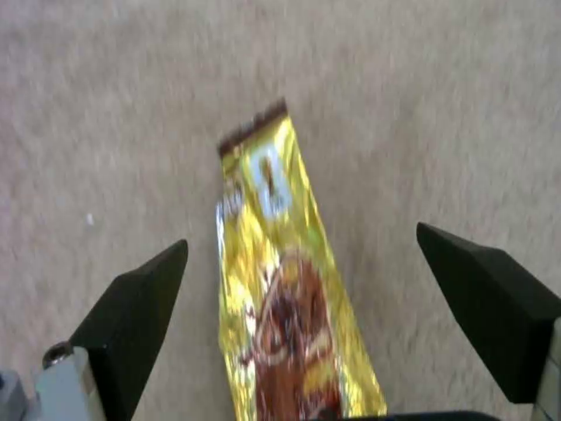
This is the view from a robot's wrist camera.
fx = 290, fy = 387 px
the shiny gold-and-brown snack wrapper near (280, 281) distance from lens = 154 millimetres
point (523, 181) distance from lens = 199 millimetres
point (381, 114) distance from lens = 209 millimetres
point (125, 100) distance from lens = 200 millimetres
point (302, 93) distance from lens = 209 millimetres
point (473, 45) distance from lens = 234 millimetres
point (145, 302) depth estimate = 88 millimetres
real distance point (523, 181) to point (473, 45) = 94 millimetres
